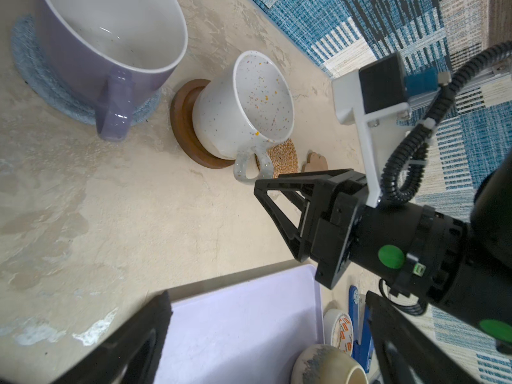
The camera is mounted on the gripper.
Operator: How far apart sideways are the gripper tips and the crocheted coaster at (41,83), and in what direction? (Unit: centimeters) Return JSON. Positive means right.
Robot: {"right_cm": -18.1}
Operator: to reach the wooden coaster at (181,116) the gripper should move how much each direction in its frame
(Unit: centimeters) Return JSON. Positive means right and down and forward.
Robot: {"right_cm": -9.7, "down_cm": -4.3, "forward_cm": 19.5}
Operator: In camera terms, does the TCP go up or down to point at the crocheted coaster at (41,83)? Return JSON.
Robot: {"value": "up"}
